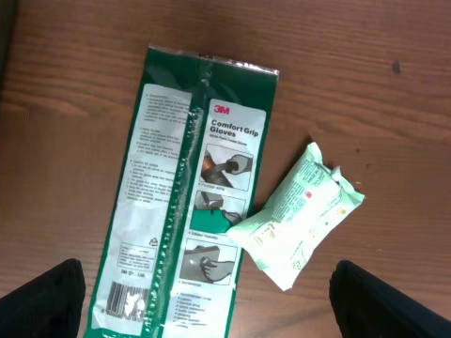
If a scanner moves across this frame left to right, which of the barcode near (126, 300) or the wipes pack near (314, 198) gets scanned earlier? The barcode
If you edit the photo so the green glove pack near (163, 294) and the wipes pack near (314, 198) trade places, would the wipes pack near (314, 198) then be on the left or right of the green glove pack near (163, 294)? Left
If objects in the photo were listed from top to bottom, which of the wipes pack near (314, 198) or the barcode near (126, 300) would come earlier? The wipes pack
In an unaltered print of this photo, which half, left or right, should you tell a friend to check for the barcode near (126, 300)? Left
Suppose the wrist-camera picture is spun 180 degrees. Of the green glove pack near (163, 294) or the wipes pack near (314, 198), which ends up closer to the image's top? The green glove pack
